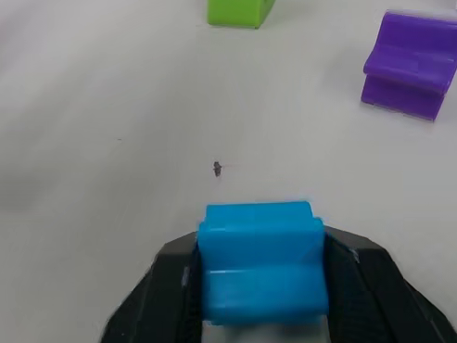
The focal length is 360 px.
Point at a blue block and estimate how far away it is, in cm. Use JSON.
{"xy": [262, 263], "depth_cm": 8.8}
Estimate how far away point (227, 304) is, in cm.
8.5
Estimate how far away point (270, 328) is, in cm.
9.7
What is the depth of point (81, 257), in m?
0.12
